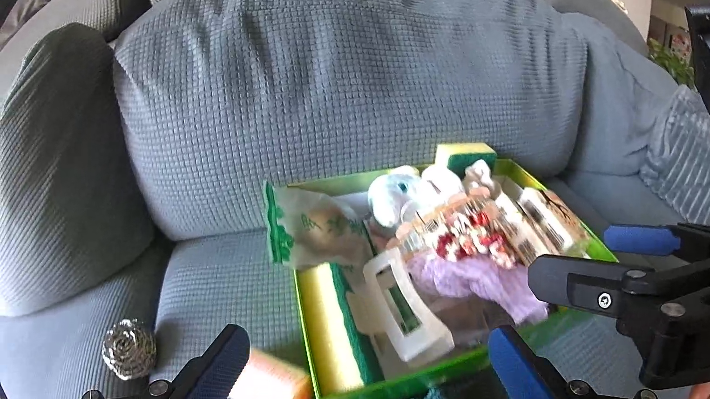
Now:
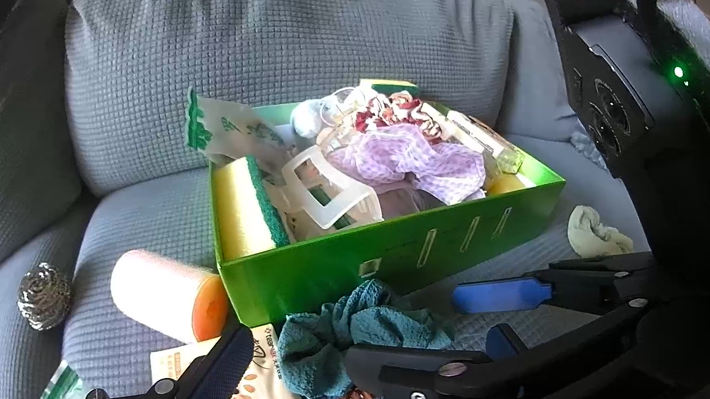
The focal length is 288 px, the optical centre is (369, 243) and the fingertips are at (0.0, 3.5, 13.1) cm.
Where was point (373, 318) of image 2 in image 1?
out of view
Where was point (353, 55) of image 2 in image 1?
[430, 120]
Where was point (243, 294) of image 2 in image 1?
out of view
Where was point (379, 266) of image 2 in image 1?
[446, 379]
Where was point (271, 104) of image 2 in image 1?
[347, 174]
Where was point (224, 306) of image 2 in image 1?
[311, 395]
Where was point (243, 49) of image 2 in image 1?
[314, 121]
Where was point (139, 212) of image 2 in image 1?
[218, 274]
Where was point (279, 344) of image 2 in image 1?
out of view
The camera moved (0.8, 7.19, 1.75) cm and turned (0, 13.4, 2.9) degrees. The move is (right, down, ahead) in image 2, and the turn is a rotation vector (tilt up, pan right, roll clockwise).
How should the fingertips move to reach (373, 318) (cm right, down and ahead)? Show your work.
Match in image 1: out of view, so can't triangulate
Depth by eye ≈ 12.4 cm
Right of the camera = (x - centre x) * depth / focal length = (373 - 369) * 12.4 / 288 = 0.2 cm
Down from the camera = (y - centre y) * depth / focal length = (318 - 243) * 12.4 / 288 = 3.2 cm
Offset = (right, down, depth) - fingertips = (0.2, 3.2, 12.4) - (0.0, 3.5, 13.1) = (0.2, -0.3, -0.7) cm
Between the fingers? yes
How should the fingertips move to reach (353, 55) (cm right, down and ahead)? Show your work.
Match in image 1: (430, 120)
Lens distortion: too large to triangulate
Depth by eye ≈ 25.6 cm
Right of the camera ≈ -1.7 cm
Down from the camera ≈ -19.8 cm
Offset = (right, down, depth) - fingertips = (-1.7, -19.8, 25.6) - (0.0, 3.5, 13.1) = (-1.7, -23.3, 12.5) cm
Between the fingers? no
